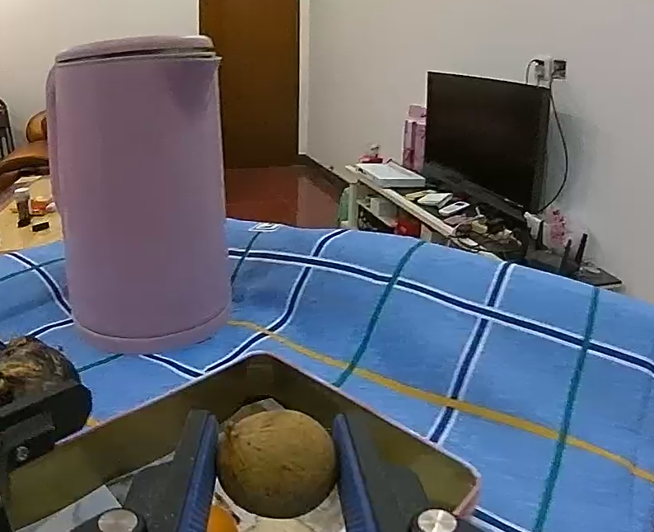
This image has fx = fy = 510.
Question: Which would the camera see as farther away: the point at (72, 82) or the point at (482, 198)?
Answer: The point at (482, 198)

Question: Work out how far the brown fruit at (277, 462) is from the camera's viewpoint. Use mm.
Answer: Approximately 102 millimetres

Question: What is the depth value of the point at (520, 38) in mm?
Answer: Approximately 1751 millimetres

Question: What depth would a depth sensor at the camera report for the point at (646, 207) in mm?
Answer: Approximately 1310 millimetres

